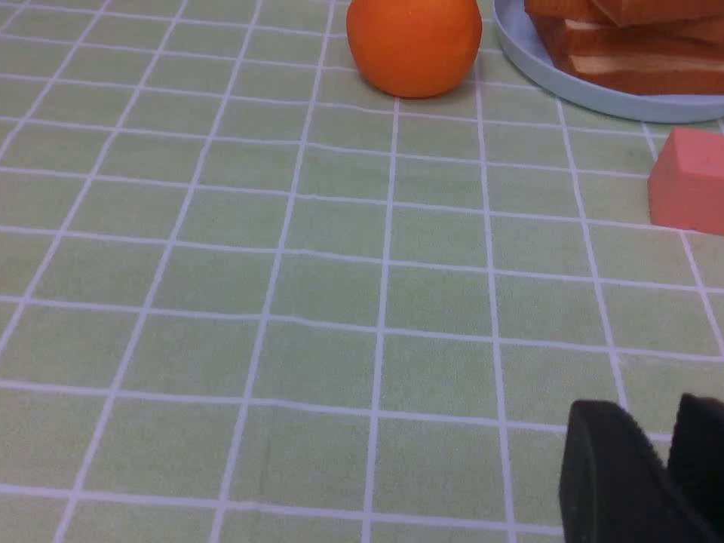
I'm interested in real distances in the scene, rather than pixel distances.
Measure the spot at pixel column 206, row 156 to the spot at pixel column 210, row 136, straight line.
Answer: 0.017 m
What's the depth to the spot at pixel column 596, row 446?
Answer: 0.098 m
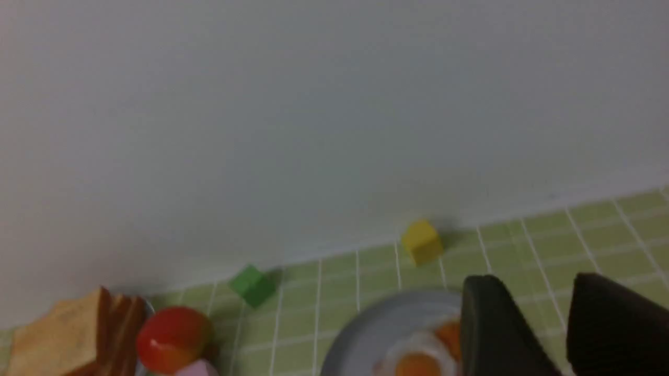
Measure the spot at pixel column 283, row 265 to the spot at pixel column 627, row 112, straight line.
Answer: 0.414 m
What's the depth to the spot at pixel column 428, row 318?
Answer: 0.469 m
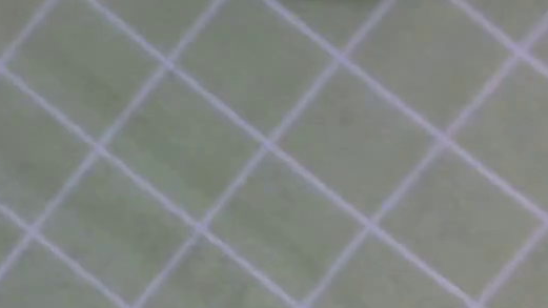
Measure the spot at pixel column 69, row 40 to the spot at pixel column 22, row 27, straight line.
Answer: 0.018 m
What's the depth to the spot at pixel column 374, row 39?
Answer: 0.354 m
